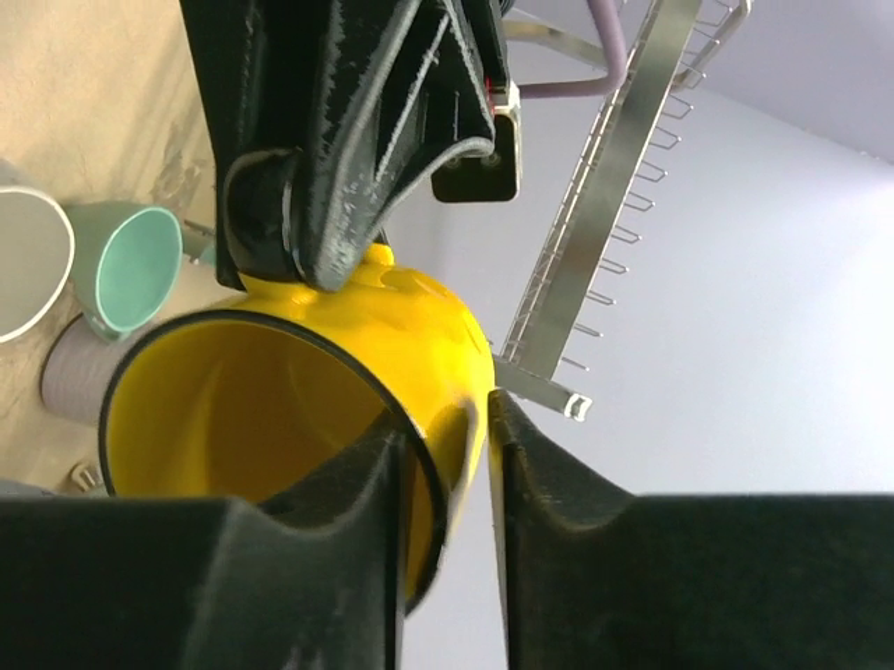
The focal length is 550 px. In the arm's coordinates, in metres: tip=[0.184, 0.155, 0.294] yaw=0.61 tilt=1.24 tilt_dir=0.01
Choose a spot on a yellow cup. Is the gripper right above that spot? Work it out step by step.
Yellow cup: pixel (246, 390)
Going straight down, the gripper lands at: (270, 326)
Gap right in the picture ≈ -0.020 m
Gap up in the picture ≈ -0.006 m
Picture right, in the arm's axes = (cos(yaw), sin(yaw)) = (cos(0.61), sin(0.61)) = (0.820, 0.573)
Picture up, in the arm's axes = (-sin(yaw), cos(yaw)) = (-0.573, 0.820)
Move = gap right × picture right + gap up × picture up = -0.020 × (0.820, 0.573) + (-0.006) × (-0.573, 0.820) = (-0.013, -0.016) m
Target = tip + move = (0.184, 0.155) + (-0.013, -0.016) = (0.171, 0.139) m
Length of the move = √((-0.013)² + (-0.016)²) = 0.021 m
Lined up (within 0.02 m)? 0.021 ≥ 0.02, so no
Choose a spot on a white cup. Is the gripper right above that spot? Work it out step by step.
White cup: pixel (35, 229)
Going straight down, the gripper lands at: (270, 326)
Gap right in the picture ≈ 0.001 m
Gap up in the picture ≈ -0.112 m, ignoring height (the point only appears above the landing spot because of the viewpoint)
Picture right, in the arm's axes = (cos(yaw), sin(yaw)) = (cos(0.61), sin(0.61)) = (0.820, 0.573)
Picture up, in the arm's axes = (-sin(yaw), cos(yaw)) = (-0.573, 0.820)
Move = gap right × picture right + gap up × picture up = 0.001 × (0.820, 0.573) + (-0.112) × (-0.573, 0.820) = (0.065, -0.091) m
Target = tip + move = (0.184, 0.155) + (0.065, -0.091) = (0.249, 0.064) m
Length of the move = √(0.065² + (-0.091)²) = 0.112 m
Lined up (within 0.02 m)? 0.112 ≥ 0.02, so no
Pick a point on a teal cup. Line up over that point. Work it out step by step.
Teal cup: pixel (129, 243)
Going straight down, the gripper lands at: (270, 326)
Gap right in the picture ≈ 0.019 m, ignoring height (the point only appears left of the landing spot because of the viewpoint)
Gap up in the picture ≈ -0.244 m, ignoring height (the point only appears above the landing spot because of the viewpoint)
Picture right, in the arm's axes = (cos(yaw), sin(yaw)) = (cos(0.61), sin(0.61)) = (0.820, 0.573)
Picture up, in the arm's axes = (-sin(yaw), cos(yaw)) = (-0.573, 0.820)
Move = gap right × picture right + gap up × picture up = 0.019 × (0.820, 0.573) + (-0.244) × (-0.573, 0.820) = (0.155, -0.189) m
Target = tip + move = (0.184, 0.155) + (0.155, -0.189) = (0.339, -0.034) m
Length of the move = √(0.155² + (-0.189)²) = 0.244 m
Lined up before moving (within 0.02 m)? 0.244 ≥ 0.02, so no
